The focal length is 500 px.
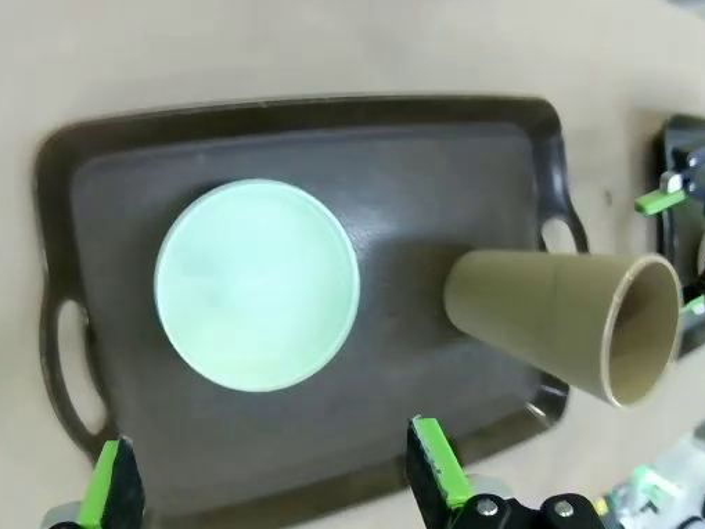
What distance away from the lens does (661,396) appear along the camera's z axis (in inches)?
21.71

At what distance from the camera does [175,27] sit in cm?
28.8

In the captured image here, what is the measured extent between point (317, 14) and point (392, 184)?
13.4 cm

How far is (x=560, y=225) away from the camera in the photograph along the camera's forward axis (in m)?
0.434

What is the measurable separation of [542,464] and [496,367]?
14.7 cm

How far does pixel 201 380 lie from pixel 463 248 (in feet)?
0.714

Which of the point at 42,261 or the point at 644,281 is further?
the point at 644,281

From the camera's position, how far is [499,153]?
0.394 m

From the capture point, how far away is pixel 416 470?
0.126 meters

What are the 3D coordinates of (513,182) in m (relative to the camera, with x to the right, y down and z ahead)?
(0.134, -0.068, 0.402)

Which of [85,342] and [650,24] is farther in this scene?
[650,24]

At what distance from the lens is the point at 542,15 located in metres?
0.408

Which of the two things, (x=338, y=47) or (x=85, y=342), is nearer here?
(x=85, y=342)

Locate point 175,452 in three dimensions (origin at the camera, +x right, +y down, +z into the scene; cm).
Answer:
(-11.9, 12.8, 31.1)

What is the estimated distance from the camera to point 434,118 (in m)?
0.359

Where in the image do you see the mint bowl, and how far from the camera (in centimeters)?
(256, 284), 31.5 centimeters

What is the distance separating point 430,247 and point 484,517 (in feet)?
0.945

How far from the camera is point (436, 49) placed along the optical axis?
366 mm
